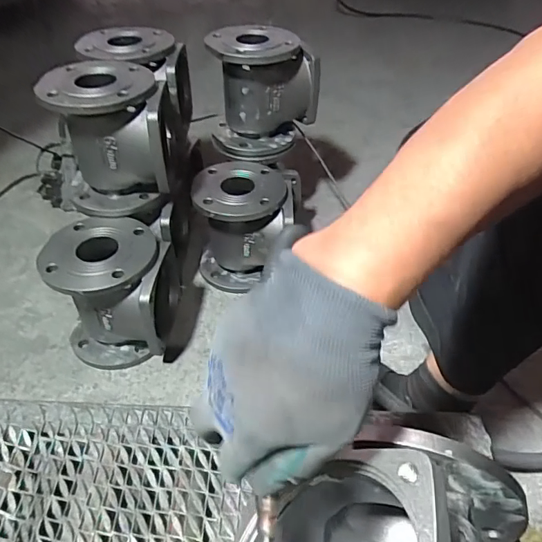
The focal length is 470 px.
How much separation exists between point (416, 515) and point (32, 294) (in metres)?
0.849

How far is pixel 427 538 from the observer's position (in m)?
0.239

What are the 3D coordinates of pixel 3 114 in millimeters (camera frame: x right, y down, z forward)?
(-914, -536, 1591)

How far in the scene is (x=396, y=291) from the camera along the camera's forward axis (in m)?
0.237

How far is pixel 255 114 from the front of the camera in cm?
84.2

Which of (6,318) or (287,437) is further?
(6,318)

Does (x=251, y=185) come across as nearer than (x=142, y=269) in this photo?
No

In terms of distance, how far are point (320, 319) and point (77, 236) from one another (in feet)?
1.982

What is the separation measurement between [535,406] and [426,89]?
3.060 ft

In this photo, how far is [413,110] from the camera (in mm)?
1290

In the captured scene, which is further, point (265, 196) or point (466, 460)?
point (265, 196)

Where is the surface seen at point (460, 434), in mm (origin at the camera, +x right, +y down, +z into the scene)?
(210, 181, 515)

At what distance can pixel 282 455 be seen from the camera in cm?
26.3

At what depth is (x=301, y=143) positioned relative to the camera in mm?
1125

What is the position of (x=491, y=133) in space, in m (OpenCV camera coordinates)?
(0.119, -0.074, 0.251)

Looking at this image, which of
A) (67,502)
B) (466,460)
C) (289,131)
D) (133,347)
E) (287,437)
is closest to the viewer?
(287,437)

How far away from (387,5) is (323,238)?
1.442 metres

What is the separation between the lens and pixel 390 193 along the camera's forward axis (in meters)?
0.260

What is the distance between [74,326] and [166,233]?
0.247 m

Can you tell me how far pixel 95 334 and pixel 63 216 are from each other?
0.411m

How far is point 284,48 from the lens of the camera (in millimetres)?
771

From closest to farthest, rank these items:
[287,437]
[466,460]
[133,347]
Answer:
[287,437] < [466,460] < [133,347]

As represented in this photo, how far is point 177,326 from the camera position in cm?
84.1
